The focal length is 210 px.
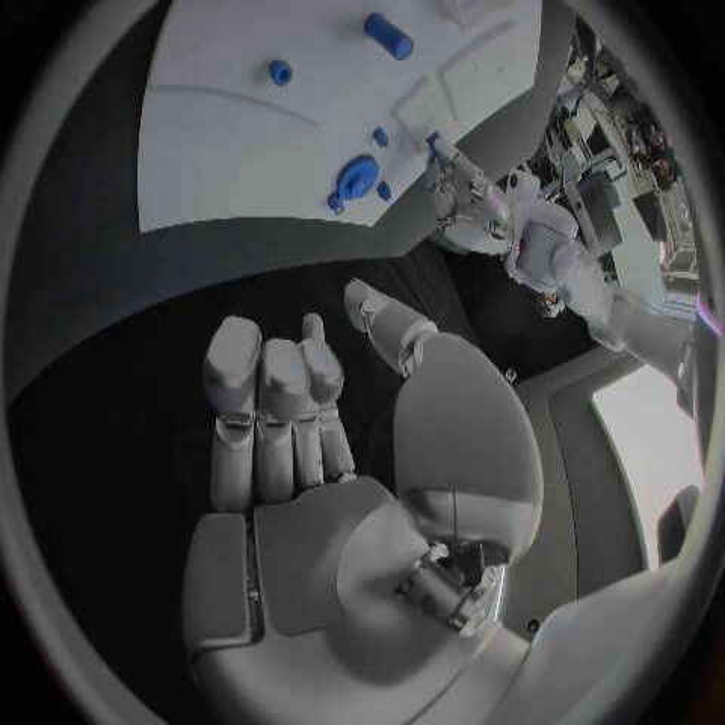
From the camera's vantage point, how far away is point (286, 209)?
0.22 metres

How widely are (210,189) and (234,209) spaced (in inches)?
1.56

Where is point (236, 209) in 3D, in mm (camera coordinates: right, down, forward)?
(-126, -128, 170)

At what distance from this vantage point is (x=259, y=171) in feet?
0.49

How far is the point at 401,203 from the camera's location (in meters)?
0.38

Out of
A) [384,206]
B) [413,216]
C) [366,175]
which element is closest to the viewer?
[366,175]

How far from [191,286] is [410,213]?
48.9cm

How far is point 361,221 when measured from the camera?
0.36 m

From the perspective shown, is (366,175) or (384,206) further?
(384,206)

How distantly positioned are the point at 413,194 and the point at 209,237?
1.261 ft

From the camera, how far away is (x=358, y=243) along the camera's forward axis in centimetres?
47.0

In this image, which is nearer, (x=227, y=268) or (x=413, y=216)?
(x=227, y=268)

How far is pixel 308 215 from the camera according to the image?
0.843 feet

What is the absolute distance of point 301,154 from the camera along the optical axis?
0.522ft

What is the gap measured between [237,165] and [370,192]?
0.715ft

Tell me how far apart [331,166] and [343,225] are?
15.7 cm

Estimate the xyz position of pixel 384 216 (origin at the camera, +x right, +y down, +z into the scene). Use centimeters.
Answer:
(6.2, -25.4, 40.5)

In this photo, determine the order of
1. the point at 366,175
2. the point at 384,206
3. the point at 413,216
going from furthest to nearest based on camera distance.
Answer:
the point at 413,216, the point at 384,206, the point at 366,175

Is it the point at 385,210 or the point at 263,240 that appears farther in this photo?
the point at 385,210

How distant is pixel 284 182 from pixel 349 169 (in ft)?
0.26

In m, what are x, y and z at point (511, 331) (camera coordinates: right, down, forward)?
(2.699, -0.406, 2.934)

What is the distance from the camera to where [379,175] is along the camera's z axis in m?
0.26

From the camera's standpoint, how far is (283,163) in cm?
15.7
